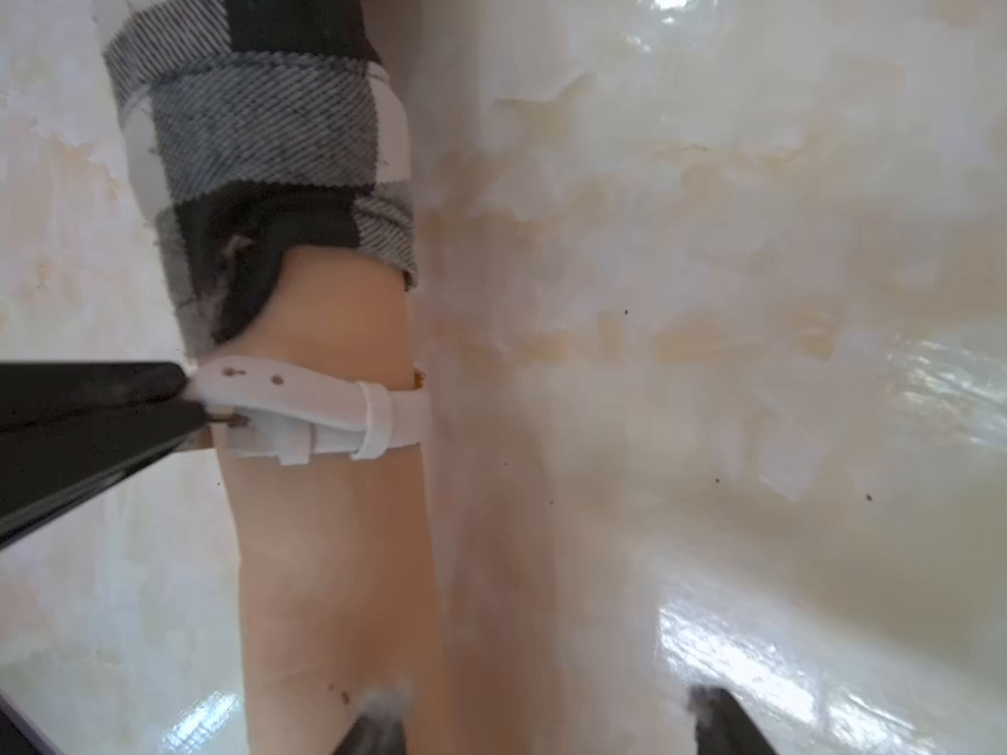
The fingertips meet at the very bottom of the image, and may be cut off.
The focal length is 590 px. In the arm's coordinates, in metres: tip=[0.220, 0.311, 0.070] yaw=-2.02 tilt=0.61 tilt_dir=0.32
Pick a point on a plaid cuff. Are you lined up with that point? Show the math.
Plaid cuff: pixel (263, 120)
Spot straight below the gripper: (644, 612)
Gap right in the image ~ -0.061 m
Gap up in the image ~ 0.101 m
Image right, in the arm's axes = (cos(yaw), sin(yaw)) = (cos(-2.02), sin(-2.02)) = (-0.434, -0.901)
Image up, in the arm's axes = (-sin(yaw), cos(yaw)) = (0.901, -0.434)
Move = gap right * image right + gap up * image up = -0.061 * (-0.434, -0.901) + 0.101 * (0.901, -0.434) = (0.117, 0.011) m
New position = tip + move = (0.220, 0.311) + (0.117, 0.011) = (0.337, 0.322) m
Length of the move = sqrt(0.117**2 + 0.011**2) = 0.118 m
Lined up (within 0.02 m)? 0.118 >= 0.02, so no
